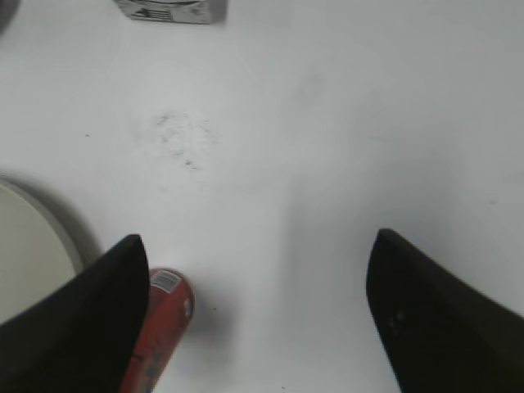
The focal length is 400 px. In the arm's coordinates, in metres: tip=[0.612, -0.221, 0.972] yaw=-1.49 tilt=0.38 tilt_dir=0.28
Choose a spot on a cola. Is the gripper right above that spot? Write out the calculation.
Cola: pixel (160, 332)
Going straight down, the gripper lands at: (274, 199)
Gap right in the picture ≈ -0.070 m
Gap up in the picture ≈ -0.078 m
Picture right, in the arm's axes = (cos(yaw), sin(yaw)) = (cos(-1.49), sin(-1.49)) = (0.081, -0.997)
Picture up, in the arm's axes = (-sin(yaw), cos(yaw)) = (0.997, 0.081)
Move = gap right × picture right + gap up × picture up = -0.070 × (0.081, -0.997) + (-0.078) × (0.997, 0.081) = (-0.083, 0.063) m
New position = tip + move = (0.612, -0.221) + (-0.083, 0.063) = (0.529, -0.158) m
Length of the move = √((-0.083)² + 0.063²) = 0.104 m
Lined up (within 0.02 m)? 0.104 ≥ 0.02, so no
